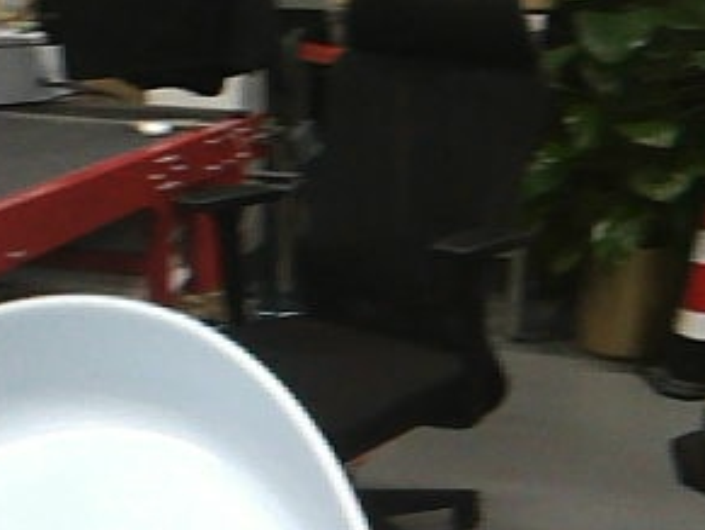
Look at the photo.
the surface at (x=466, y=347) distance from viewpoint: 2.06 metres
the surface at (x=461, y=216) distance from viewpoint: 2.10 metres
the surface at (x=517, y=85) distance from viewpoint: 2.07 metres
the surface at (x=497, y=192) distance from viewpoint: 2.07 metres
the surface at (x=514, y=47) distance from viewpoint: 2.07 metres
